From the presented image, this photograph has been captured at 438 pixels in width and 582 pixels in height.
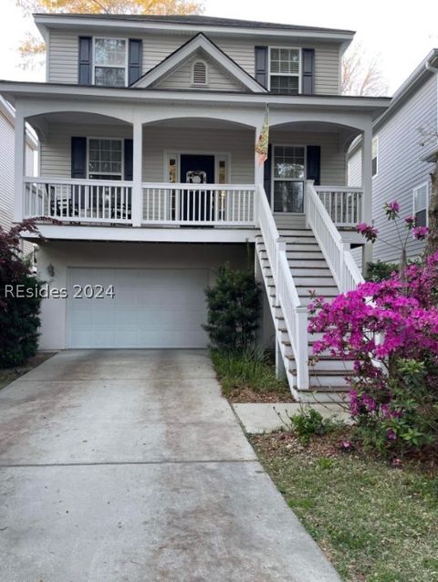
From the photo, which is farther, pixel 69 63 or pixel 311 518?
pixel 69 63

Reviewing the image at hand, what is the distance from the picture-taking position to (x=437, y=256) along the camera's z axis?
4.66 m

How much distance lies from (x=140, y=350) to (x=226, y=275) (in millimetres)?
3520

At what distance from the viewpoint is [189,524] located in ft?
10.3

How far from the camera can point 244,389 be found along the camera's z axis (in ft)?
22.9

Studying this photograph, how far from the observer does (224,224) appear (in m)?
10.2

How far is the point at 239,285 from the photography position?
906 cm

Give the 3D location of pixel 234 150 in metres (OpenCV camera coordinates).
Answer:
(0.38, -3.58, 11.93)

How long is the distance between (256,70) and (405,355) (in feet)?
34.8

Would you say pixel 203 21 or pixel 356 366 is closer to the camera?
pixel 356 366

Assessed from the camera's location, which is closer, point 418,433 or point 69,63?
point 418,433

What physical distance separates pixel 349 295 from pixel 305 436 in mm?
1568

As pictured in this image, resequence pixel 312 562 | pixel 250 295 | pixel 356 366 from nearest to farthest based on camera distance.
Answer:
pixel 312 562 → pixel 356 366 → pixel 250 295

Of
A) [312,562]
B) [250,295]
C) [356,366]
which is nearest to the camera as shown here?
[312,562]

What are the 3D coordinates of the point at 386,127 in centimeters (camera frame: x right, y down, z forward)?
(566, -553, 1577)

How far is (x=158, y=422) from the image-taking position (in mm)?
5516

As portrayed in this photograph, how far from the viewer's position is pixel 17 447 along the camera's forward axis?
465 cm

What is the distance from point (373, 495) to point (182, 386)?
4.29 metres

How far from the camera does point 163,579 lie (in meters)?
2.54

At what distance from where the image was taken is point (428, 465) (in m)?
4.08

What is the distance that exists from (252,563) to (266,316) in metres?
7.80

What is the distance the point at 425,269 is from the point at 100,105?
312 inches

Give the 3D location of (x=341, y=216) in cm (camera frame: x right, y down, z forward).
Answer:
(279, -169, 1062)
